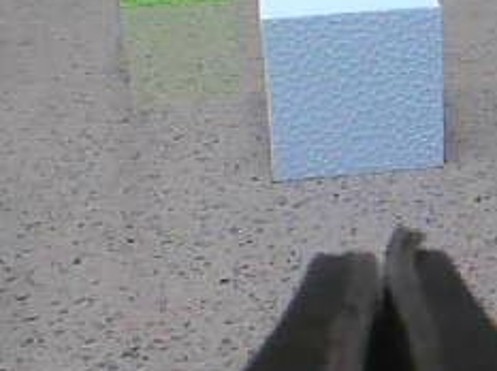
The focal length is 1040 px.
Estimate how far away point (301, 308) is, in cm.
9.9
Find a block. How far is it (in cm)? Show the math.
Location: (348, 30)
Endpoints: (266, 76), (443, 61)
Apparent size = sqrt((443 - 266)^2 + (76 - 61)^2) = 178 px
True size: about 6.0 cm
Distance = focal length * true size / apparent size = 1040 * 6.0 / 178 = 35.1 cm
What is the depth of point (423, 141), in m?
0.36
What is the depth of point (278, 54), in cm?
34.7
